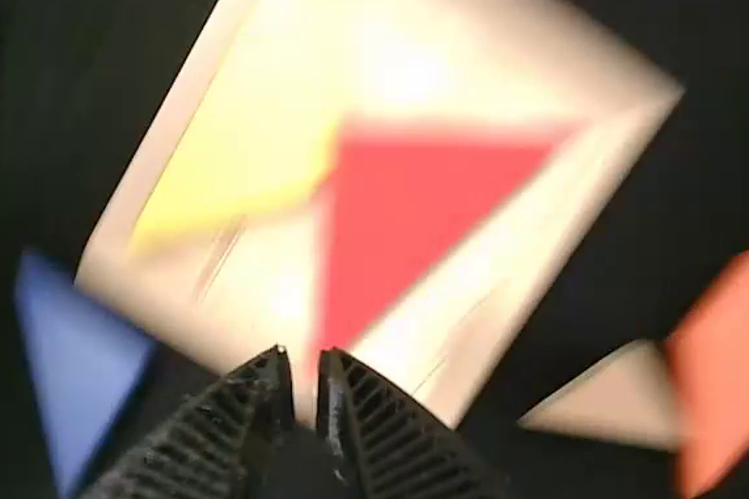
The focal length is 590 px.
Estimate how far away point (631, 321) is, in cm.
17.8
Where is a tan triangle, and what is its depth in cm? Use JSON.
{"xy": [612, 397], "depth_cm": 17.7}
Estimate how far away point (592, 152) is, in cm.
17.3
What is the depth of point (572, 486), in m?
0.18
